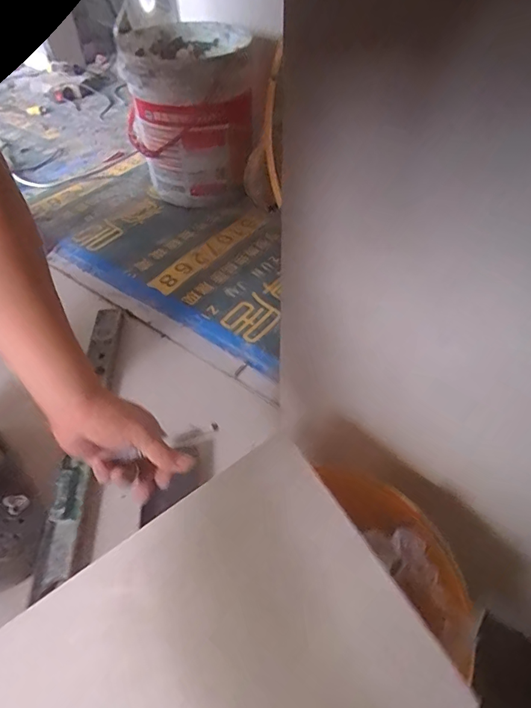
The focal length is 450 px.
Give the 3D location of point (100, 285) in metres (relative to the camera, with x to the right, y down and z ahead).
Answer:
(-0.362, -0.150, 0.993)

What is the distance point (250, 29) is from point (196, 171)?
322 millimetres

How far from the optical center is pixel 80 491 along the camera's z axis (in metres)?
0.682

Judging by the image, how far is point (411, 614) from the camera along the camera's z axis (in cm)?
31.5

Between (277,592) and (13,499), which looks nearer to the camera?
(277,592)

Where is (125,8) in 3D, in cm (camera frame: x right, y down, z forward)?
(-57.0, -140.6, 183.9)

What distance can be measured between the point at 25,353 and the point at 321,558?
30.7 centimetres

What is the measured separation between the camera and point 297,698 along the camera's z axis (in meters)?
0.311

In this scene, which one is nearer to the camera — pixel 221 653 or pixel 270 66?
pixel 221 653

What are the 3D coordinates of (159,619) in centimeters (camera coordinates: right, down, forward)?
(-8.4, 21.0, 35.8)

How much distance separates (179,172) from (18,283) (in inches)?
32.75

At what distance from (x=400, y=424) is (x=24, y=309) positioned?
1.275 feet

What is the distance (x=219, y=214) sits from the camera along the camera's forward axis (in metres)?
1.142

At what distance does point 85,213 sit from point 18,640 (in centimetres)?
106.3

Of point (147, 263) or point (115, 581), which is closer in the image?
point (115, 581)

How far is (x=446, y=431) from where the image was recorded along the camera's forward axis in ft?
1.538

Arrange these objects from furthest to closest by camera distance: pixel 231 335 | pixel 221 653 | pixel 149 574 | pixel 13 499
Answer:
pixel 231 335 > pixel 13 499 > pixel 149 574 > pixel 221 653

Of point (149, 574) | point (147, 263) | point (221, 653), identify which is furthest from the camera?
point (147, 263)

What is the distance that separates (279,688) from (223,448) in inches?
17.48

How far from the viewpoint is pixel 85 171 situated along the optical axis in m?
1.374

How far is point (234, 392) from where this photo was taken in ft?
2.651

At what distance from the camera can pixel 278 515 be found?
37.3cm

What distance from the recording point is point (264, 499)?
380 mm
